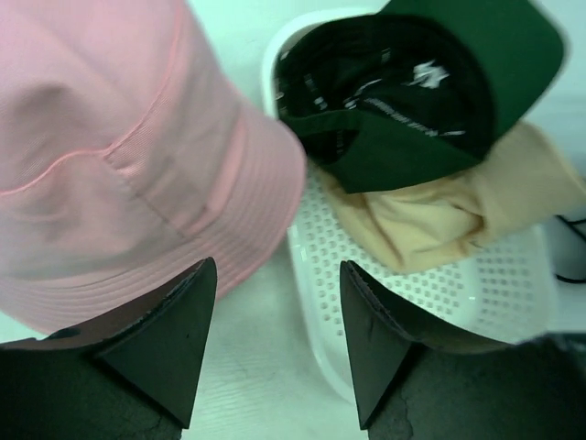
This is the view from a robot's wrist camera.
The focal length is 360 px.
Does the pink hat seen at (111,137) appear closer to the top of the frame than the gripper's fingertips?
yes

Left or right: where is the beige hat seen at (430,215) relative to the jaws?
right

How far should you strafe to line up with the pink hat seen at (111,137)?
2.4 in to the left

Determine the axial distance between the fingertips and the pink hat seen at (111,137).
approximately 1.0 in

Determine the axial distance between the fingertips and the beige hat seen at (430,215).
approximately 5.6 in

